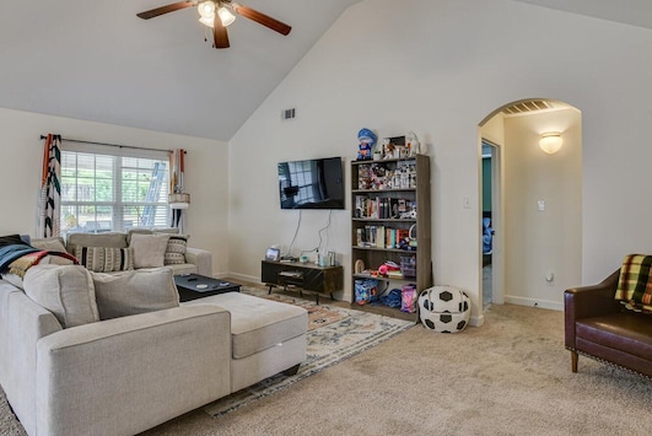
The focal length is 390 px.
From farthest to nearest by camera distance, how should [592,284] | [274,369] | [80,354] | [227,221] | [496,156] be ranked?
[227,221] → [496,156] → [592,284] → [274,369] → [80,354]

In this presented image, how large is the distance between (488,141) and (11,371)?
4.61m

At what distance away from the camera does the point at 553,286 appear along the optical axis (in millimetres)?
4564

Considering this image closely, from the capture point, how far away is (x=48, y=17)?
3.89 metres

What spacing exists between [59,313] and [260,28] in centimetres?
407

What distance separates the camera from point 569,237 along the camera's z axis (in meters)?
4.40

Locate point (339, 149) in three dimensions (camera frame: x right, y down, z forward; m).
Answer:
(0.18, -0.91, 5.16)

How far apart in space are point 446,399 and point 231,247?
505cm

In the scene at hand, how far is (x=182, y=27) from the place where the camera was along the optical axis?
4574mm

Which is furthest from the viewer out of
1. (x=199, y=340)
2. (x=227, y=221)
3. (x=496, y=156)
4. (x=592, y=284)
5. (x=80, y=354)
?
(x=227, y=221)

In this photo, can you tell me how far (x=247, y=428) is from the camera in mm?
2219

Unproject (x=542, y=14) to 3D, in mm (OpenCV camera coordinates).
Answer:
(2014, -1900, 3518)

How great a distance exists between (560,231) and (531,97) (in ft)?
5.66

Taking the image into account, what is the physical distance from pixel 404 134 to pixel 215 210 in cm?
371

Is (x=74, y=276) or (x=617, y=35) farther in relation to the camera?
(x=617, y=35)

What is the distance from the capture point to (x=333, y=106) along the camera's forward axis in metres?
5.23

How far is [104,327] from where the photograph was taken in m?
2.01

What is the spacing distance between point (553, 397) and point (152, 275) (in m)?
2.61

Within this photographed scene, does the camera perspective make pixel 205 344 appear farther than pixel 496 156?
No

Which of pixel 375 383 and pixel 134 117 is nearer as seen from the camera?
pixel 375 383

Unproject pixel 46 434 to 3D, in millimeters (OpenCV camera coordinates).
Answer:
(-1234, 952, 1828)

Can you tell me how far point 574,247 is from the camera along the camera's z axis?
437 centimetres

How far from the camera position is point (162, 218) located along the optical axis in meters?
6.30
